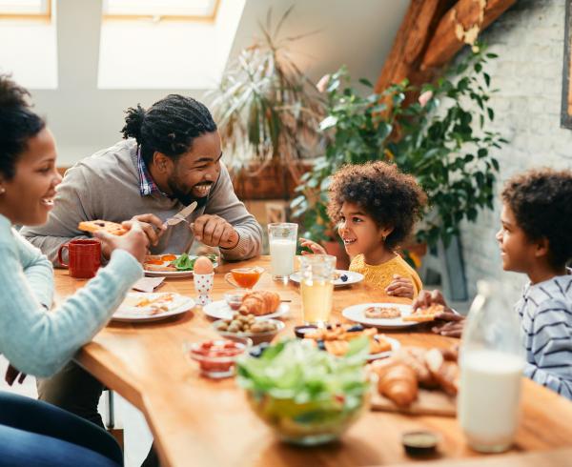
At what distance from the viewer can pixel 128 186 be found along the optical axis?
2541 mm

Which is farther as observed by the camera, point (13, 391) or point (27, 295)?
point (13, 391)

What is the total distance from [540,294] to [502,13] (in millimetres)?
2909

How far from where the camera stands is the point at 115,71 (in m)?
4.75

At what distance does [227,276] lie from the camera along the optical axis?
223cm

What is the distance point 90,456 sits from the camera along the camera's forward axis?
157 centimetres

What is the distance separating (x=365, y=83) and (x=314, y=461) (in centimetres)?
349

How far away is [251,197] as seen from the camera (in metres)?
4.98

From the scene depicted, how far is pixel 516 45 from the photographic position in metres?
4.16

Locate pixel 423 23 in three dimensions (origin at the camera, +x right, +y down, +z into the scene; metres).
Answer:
(0.74, -1.13, 4.37)

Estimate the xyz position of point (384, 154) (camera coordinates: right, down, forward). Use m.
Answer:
(0.53, -0.42, 4.32)

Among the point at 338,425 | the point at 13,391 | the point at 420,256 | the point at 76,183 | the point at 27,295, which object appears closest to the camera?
the point at 338,425

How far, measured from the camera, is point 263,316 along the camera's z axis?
178 cm

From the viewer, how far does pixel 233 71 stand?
461cm

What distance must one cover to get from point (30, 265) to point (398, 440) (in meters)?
1.13

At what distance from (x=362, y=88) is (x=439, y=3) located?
0.80 m

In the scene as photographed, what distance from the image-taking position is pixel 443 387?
1302 mm

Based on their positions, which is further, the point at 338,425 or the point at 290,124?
the point at 290,124

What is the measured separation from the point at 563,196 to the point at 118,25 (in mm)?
3429

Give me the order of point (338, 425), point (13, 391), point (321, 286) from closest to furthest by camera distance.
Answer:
point (338, 425) < point (321, 286) < point (13, 391)

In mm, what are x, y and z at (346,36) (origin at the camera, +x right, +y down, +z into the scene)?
(342, -1113, 4586)

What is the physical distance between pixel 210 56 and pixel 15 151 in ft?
11.3

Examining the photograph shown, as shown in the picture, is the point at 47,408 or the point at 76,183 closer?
the point at 47,408
